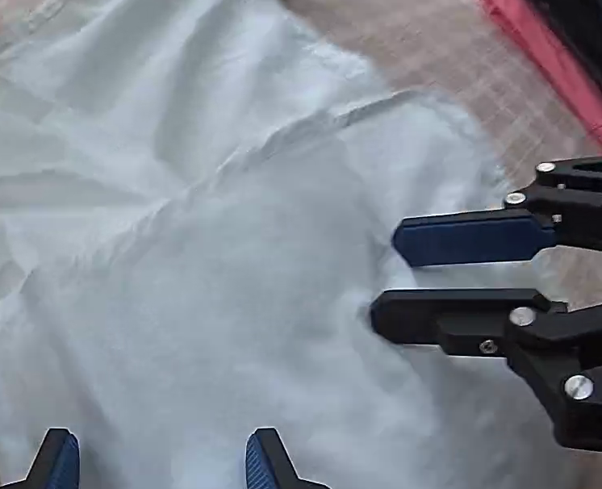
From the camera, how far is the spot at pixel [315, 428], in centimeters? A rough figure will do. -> approximately 13 centimeters
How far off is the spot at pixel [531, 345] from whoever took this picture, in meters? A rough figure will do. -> approximately 0.11 meters
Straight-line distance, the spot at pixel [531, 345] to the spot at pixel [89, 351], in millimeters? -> approximately 115 millimeters
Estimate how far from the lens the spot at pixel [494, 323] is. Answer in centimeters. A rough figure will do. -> approximately 13 centimeters
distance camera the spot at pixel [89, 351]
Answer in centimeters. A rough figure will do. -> approximately 12 centimeters
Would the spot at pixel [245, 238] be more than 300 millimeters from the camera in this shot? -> no
